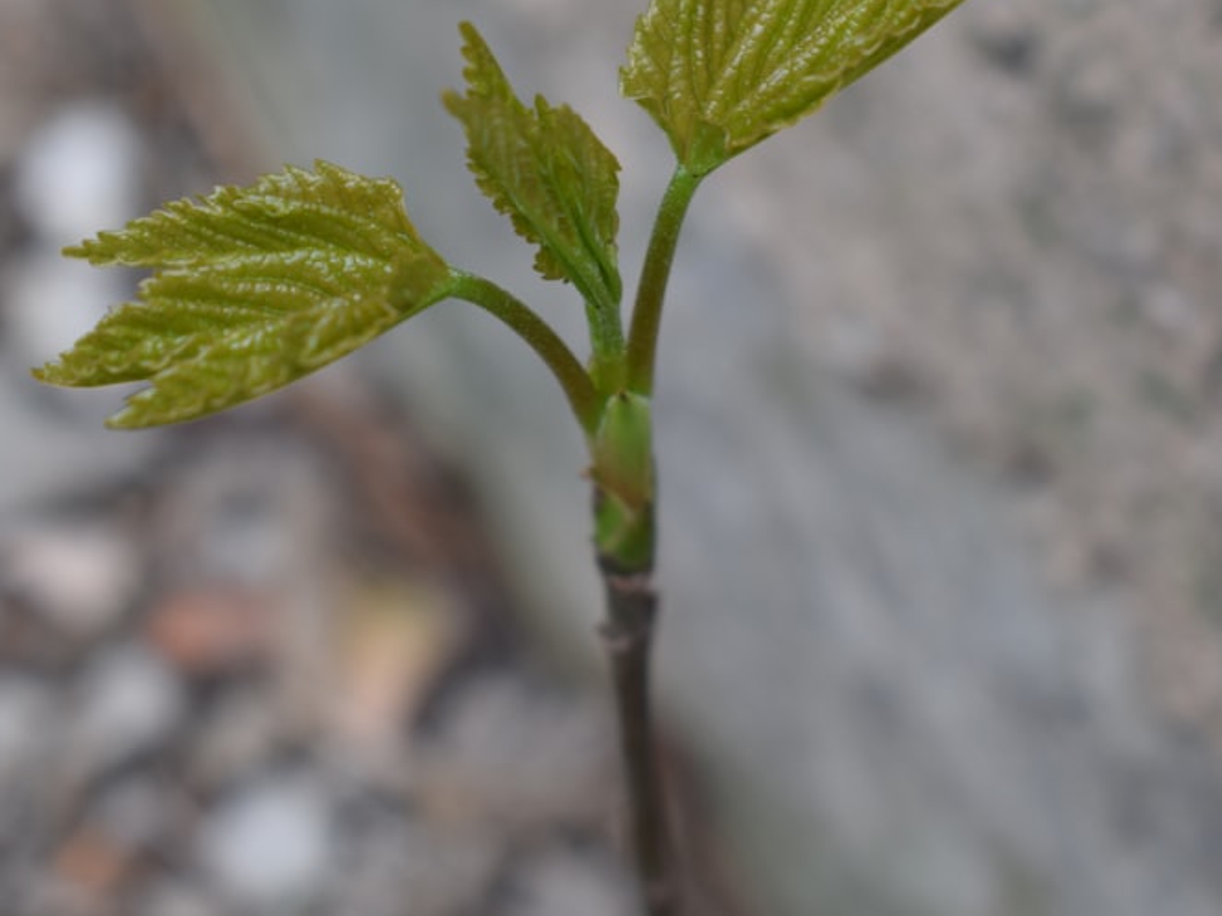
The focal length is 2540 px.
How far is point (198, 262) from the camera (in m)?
0.209
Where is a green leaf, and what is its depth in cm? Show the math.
Position in the image: (251, 290)
Edge pixels: (37, 375), (413, 227)
Apparent size = sqrt((413 - 37)^2 + (375 - 227)^2) = 404 px
Actual size ≈ 3.3 cm
Depth = focal length * actual size / apparent size = 2540 * 3.3 / 404 = 20.7 cm
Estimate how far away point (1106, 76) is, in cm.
31.2
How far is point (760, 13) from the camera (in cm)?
20.9
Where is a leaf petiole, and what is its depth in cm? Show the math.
Position in the image: (657, 281)
Edge pixels: (633, 389), (682, 166)
Apparent size = sqrt((682 - 633)^2 + (389 - 166)^2) = 228 px
Actual size ≈ 1.9 cm
Depth = focal length * actual size / apparent size = 2540 * 1.9 / 228 = 21.2 cm
